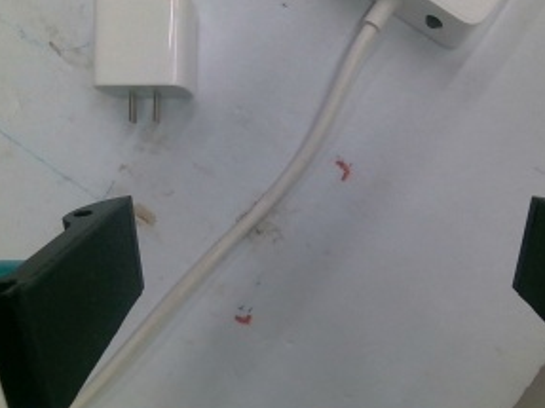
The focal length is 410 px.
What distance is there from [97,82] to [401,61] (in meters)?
0.153

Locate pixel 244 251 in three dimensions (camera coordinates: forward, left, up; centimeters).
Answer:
(22.3, 1.5, -2.6)

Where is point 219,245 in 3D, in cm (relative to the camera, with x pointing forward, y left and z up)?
(22.3, 2.8, -2.2)

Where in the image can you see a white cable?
[268,204]

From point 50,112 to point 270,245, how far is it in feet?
0.472

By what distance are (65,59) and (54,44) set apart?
1.1cm

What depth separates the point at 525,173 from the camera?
0.207 metres

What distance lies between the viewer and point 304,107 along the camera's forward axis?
0.219 metres

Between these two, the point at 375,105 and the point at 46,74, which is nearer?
the point at 375,105

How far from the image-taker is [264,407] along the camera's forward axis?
222mm

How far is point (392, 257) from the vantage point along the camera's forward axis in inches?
8.43

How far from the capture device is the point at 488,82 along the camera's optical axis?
0.208 metres

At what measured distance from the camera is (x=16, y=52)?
23.8 cm

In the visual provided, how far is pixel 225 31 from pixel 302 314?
0.158 metres

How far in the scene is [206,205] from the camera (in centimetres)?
22.5

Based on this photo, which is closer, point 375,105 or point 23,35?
point 375,105

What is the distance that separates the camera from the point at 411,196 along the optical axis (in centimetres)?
21.3
